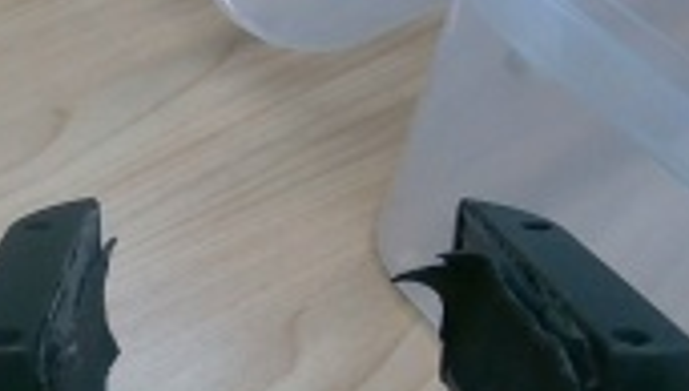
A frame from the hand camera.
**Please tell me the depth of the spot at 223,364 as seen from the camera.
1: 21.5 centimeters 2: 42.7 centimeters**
1: 21.5 centimeters

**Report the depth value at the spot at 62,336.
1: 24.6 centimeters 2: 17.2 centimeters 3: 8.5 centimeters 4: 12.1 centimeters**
3: 8.5 centimeters

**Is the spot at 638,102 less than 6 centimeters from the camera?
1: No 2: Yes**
1: No

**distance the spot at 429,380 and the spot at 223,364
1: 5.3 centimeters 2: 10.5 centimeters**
1: 5.3 centimeters

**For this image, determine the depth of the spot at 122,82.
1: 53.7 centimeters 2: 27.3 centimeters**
2: 27.3 centimeters

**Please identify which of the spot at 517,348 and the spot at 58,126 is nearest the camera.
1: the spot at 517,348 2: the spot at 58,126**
1: the spot at 517,348

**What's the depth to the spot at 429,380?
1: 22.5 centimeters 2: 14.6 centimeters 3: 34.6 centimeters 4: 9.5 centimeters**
1: 22.5 centimeters

